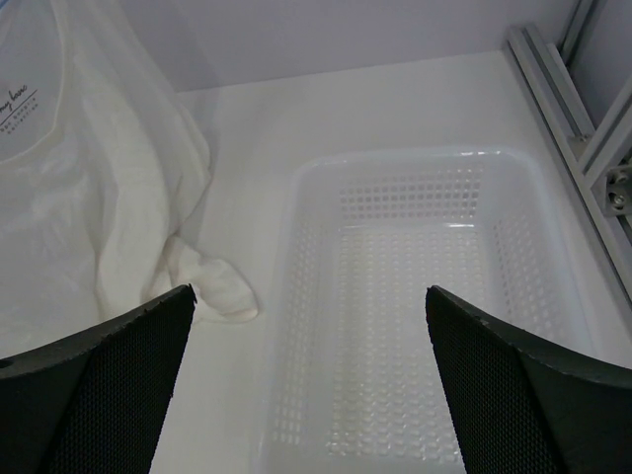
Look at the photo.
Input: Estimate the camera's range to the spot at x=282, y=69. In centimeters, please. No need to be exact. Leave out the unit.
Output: 69
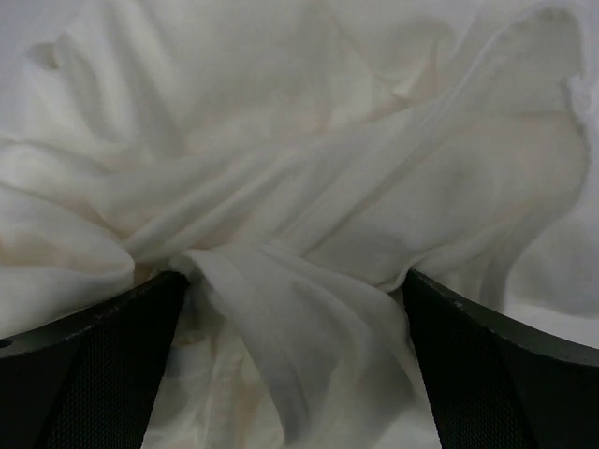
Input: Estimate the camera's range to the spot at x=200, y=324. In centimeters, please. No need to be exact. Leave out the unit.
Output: 13
